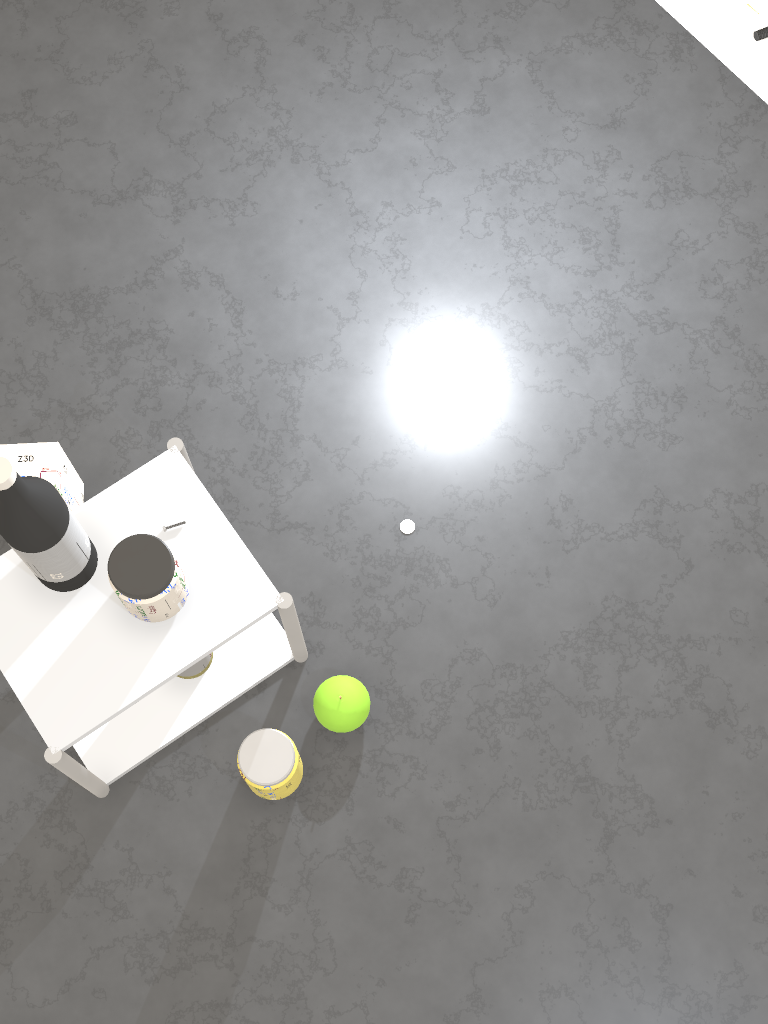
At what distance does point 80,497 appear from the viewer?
198.4 cm

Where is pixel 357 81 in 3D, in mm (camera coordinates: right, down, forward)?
(-42, -681, 2234)

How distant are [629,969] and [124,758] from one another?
2.312ft

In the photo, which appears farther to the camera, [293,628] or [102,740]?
[102,740]

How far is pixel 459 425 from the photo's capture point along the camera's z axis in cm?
203.4

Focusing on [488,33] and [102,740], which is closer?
[102,740]

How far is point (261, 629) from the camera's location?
6.310ft

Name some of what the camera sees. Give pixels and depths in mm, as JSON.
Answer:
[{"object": "bottle", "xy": [44, 531], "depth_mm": 1499}]

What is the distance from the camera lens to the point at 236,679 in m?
1.901

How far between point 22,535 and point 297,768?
50.1 cm

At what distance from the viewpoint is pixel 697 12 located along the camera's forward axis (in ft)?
7.415

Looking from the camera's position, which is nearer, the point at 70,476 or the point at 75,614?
the point at 75,614

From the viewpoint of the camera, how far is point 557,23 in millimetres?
2265

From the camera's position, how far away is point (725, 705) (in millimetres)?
1892

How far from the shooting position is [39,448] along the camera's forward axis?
73.19 inches

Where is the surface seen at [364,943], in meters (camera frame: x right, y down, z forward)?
(-0.025, 0.549, 1.797)

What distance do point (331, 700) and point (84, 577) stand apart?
1.219 ft

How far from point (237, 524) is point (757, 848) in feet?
2.698
